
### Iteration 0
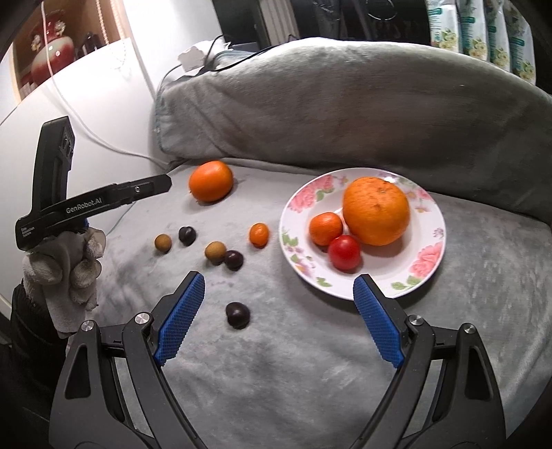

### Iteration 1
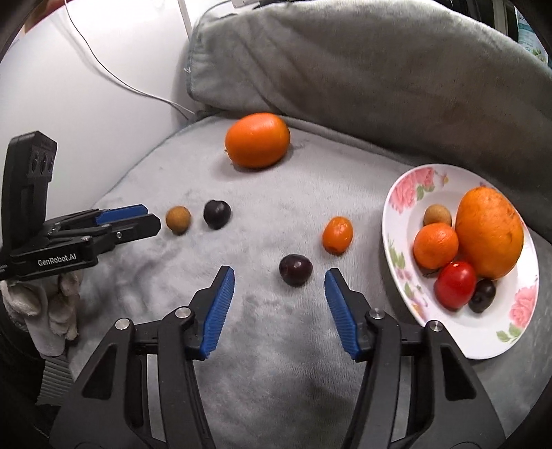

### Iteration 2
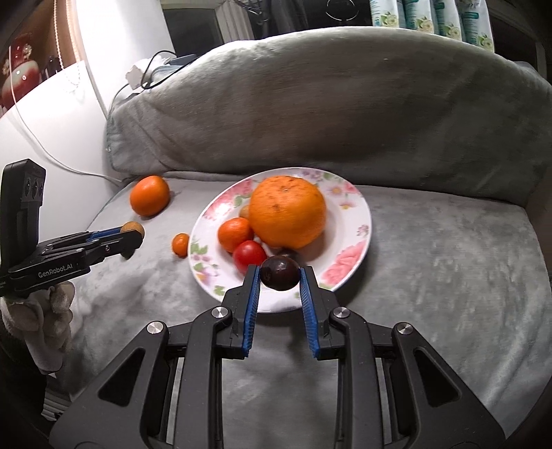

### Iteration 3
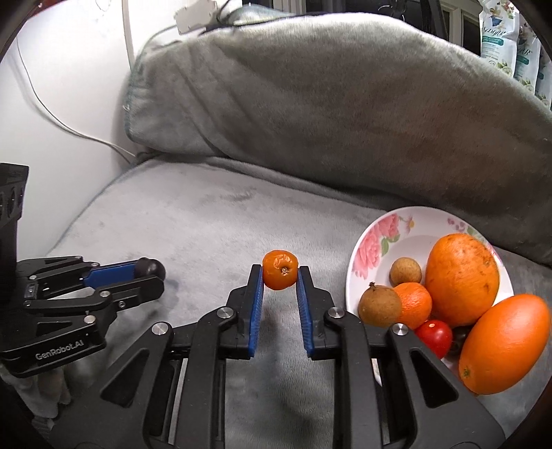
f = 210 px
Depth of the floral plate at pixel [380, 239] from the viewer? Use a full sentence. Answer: The floral plate at pixel [380, 239] has a depth from the camera of 16.1 cm.
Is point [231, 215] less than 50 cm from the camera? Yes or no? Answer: yes
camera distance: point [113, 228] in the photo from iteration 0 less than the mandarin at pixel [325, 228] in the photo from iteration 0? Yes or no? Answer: no
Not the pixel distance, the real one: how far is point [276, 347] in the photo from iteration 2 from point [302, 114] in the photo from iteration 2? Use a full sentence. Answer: The estimated distance from point [302, 114] in the photo from iteration 2 to point [276, 347] in the photo from iteration 2 is 22.8 cm.
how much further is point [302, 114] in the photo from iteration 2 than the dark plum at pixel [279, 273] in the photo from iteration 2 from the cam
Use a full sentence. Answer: The depth gap between the dark plum at pixel [279, 273] in the photo from iteration 2 and the farther point [302, 114] in the photo from iteration 2 is 10.3 cm.
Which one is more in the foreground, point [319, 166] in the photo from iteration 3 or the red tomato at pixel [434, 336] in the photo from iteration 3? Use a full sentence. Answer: In the comparison between point [319, 166] in the photo from iteration 3 and the red tomato at pixel [434, 336] in the photo from iteration 3, the closer to the camera is the red tomato at pixel [434, 336] in the photo from iteration 3.
